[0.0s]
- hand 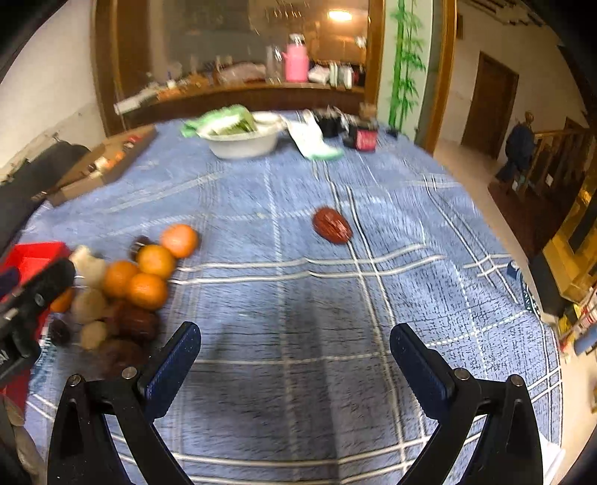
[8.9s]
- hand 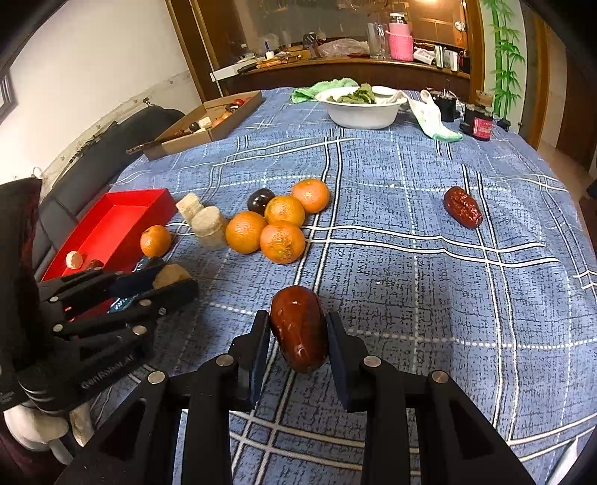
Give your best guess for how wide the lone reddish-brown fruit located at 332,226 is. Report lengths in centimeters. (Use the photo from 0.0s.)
That'd be about 2.8 cm.

